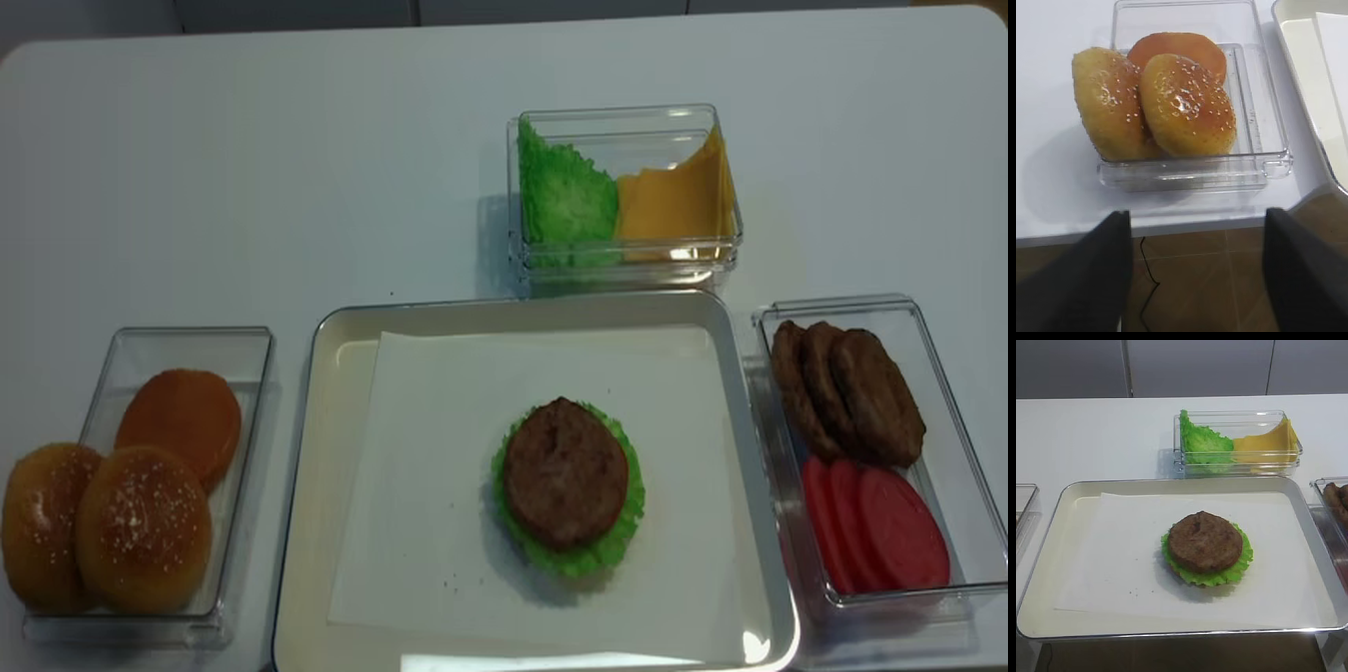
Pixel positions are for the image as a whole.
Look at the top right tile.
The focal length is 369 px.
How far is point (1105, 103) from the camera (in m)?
0.239
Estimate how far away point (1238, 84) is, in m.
0.364
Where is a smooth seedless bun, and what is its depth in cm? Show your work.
Location: (1177, 47)
Edges: (1134, 45), (1224, 61)
Apparent size = sqrt((1224 - 1134)^2 + (61 - 45)^2) = 91 px
True size ≈ 8.8 cm
Distance from the camera = focal length * true size / apparent size = 369 * 8.8 / 91 = 35.7 cm
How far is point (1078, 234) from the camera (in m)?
0.282
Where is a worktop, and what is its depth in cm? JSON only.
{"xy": [1018, 90], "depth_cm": 36.2}
